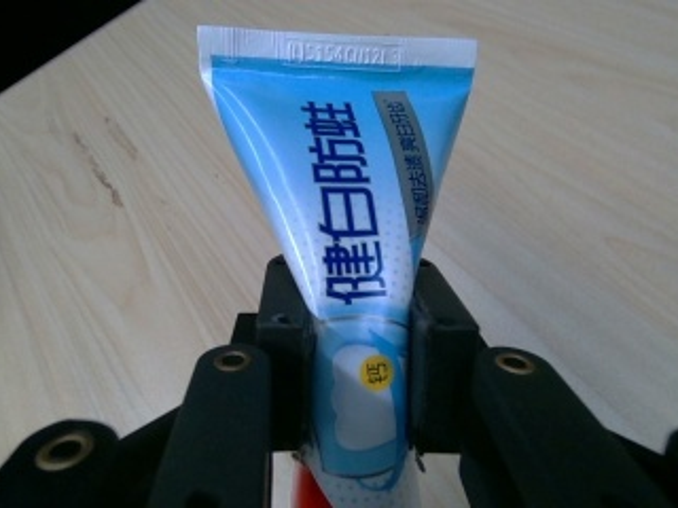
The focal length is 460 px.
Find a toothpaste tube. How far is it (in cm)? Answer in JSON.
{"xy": [342, 104], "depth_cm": 9.0}
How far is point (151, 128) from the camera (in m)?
0.299
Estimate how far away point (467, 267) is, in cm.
19.8
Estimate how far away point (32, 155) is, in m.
0.319
